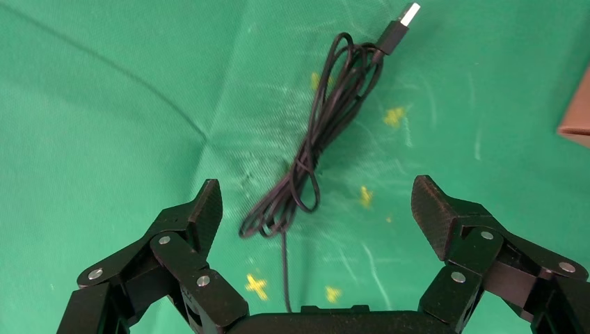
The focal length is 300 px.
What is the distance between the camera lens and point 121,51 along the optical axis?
18.7 centimetres

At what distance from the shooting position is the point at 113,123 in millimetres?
195

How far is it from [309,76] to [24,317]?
10.33 inches

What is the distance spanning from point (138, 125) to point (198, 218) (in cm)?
11.6

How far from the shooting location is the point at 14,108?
7.32 inches

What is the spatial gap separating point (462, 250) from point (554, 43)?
0.216 meters

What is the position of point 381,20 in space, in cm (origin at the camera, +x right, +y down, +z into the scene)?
(5.6, -9.9, 19.9)

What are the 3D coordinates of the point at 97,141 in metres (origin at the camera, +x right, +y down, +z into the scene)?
(-0.130, -0.019, 0.196)

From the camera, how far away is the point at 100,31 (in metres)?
0.183

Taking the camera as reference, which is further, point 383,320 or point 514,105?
point 514,105

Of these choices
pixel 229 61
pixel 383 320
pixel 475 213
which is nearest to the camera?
pixel 383 320

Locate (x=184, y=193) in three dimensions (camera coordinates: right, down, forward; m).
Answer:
(-0.079, 0.016, 0.212)

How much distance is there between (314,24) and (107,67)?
0.133 m

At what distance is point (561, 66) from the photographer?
8.65 inches

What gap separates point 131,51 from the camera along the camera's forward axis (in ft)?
0.617

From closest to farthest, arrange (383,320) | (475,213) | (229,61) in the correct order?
(383,320), (475,213), (229,61)

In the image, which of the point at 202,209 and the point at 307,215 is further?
the point at 307,215

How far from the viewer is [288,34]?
0.639ft

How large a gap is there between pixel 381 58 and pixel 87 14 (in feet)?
0.601

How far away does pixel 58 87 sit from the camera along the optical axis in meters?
0.186

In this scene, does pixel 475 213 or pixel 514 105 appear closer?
pixel 475 213

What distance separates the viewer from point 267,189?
0.215 meters

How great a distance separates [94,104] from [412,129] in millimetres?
213
